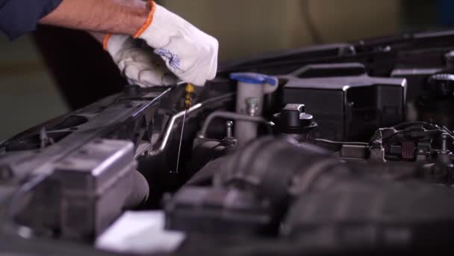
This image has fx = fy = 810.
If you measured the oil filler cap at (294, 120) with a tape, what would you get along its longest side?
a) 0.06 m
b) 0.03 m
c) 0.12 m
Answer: a
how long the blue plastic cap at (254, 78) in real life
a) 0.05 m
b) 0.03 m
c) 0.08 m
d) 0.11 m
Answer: c
